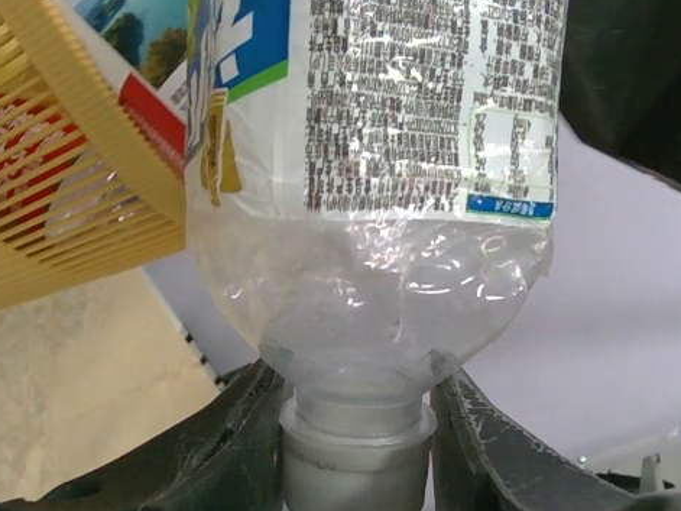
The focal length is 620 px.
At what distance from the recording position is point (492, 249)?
0.098 m

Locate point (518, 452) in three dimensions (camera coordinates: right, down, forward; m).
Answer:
(0.025, 0.027, 0.085)

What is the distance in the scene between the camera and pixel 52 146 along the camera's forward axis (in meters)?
0.253

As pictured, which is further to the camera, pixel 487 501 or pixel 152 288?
pixel 152 288

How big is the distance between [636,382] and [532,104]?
680mm

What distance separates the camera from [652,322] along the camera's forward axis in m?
0.643

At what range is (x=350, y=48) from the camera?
8.8 centimetres

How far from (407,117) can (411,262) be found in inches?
0.84

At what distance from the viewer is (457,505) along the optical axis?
93mm

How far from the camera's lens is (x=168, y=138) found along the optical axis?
22.3 centimetres

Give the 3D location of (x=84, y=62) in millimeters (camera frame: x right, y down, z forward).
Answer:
(-85, -64, 217)

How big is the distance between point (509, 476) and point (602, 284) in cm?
61.1

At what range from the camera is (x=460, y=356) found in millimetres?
105

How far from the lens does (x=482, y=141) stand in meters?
0.094

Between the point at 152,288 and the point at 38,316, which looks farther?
the point at 152,288

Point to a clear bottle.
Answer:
(393,129)

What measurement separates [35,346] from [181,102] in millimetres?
373

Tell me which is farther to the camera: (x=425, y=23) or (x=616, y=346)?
(x=616, y=346)
